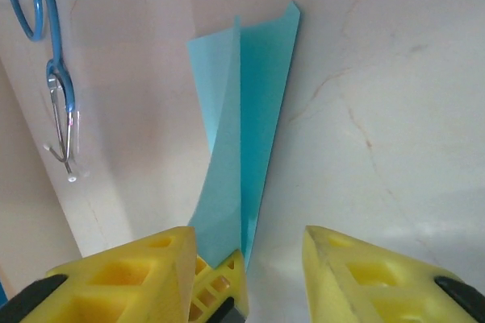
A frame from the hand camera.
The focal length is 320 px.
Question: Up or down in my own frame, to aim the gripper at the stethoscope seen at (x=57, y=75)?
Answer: down

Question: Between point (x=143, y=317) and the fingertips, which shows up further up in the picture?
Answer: the fingertips

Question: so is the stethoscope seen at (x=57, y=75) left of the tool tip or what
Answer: yep

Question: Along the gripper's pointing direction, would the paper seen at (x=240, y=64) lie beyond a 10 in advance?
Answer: nope

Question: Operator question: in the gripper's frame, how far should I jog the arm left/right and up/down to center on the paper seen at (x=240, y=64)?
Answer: left: 0.2 in and up: 0.9 in

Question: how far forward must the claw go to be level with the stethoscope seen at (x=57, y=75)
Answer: approximately 12.5 in

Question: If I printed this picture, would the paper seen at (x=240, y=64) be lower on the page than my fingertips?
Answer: nope

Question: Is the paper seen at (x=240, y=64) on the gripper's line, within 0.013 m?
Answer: nope

